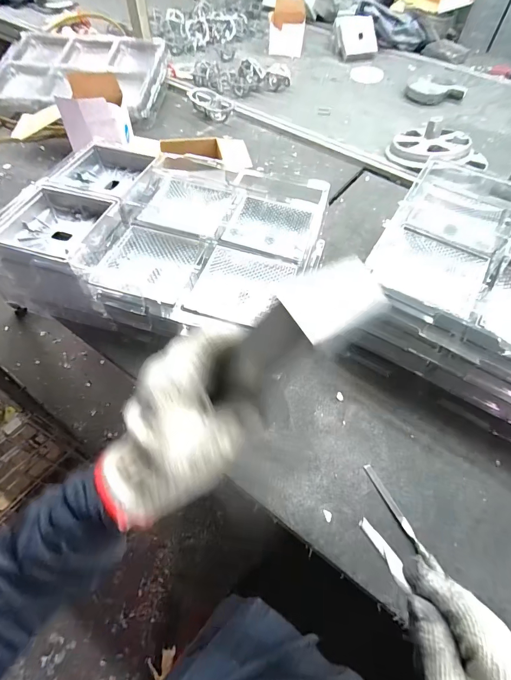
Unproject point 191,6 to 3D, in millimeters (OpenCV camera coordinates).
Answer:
(-281, -1463, 1488)

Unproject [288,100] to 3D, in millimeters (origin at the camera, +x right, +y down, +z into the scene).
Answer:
(113, -812, 1149)

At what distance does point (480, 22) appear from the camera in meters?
1.519

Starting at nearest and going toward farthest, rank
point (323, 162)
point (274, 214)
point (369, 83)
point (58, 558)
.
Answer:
point (58, 558) → point (274, 214) → point (323, 162) → point (369, 83)

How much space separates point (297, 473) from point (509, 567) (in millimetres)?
280

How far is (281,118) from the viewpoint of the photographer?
1.069 meters

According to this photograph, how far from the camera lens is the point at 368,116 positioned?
1092 millimetres

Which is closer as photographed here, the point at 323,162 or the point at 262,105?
the point at 323,162

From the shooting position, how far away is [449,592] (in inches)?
10.81

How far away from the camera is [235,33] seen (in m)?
1.482

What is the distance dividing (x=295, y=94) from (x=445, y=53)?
79.5 cm

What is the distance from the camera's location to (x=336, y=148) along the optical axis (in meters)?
1.003

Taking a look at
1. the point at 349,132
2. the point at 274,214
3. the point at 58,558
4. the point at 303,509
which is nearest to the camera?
the point at 58,558

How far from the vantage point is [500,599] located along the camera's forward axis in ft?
1.310

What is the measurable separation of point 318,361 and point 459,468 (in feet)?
0.808

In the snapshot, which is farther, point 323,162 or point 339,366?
point 323,162

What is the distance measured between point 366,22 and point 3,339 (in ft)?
6.611

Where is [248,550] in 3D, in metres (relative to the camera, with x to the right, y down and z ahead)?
(-0.021, 0.657, 1.061)

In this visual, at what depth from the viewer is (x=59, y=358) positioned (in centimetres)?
146.2

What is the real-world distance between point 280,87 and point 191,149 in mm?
675

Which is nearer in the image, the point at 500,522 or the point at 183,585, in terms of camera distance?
the point at 500,522

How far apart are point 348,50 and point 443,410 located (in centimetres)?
157.5

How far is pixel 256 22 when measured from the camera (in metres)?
1.546
